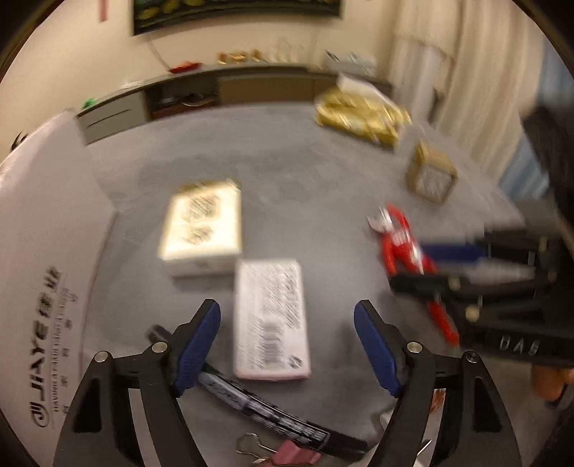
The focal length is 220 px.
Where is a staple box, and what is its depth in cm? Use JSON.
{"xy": [271, 320], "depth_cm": 11.1}
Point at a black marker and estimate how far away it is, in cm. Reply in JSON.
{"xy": [258, 406], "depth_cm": 8.5}
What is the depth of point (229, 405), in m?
0.086
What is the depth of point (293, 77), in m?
1.028
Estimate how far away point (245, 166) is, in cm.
22.4
